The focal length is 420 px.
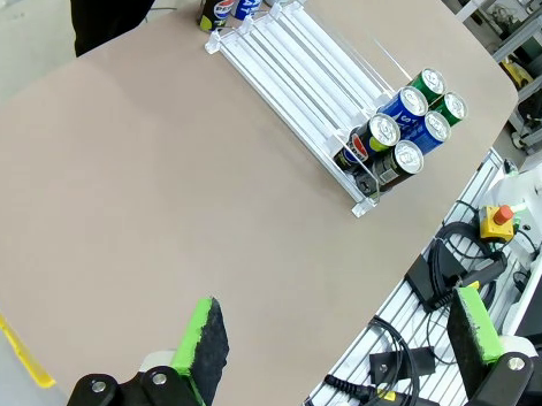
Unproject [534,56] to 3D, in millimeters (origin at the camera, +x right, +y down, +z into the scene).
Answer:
(1731, -961, 2245)

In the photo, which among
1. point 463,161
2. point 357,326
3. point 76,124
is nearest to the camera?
point 76,124

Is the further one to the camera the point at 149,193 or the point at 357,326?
the point at 357,326

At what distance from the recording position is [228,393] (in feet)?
1.65

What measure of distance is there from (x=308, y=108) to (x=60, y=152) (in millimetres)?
399

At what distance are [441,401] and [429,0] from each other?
986mm

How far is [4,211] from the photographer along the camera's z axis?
0.47 metres

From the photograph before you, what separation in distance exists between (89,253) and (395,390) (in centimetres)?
59.6

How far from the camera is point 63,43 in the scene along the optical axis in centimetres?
152.1

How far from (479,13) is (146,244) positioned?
3.18 metres

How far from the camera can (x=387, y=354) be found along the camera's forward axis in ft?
2.44

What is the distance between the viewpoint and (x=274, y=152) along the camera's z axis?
0.64m

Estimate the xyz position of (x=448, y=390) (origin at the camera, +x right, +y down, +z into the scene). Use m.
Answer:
(0.365, 0.402, 0.764)

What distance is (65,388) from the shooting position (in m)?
0.43

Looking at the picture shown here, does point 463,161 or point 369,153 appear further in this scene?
point 463,161

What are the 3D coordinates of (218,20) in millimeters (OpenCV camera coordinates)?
(-92, -301, 642)

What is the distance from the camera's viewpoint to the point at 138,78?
23.51 inches

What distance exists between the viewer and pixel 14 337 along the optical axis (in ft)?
3.52

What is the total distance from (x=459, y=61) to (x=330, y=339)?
2.429 feet

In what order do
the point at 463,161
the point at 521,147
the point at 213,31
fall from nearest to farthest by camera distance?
the point at 213,31, the point at 463,161, the point at 521,147

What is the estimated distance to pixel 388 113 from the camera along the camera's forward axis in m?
0.61

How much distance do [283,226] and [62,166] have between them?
0.33 meters
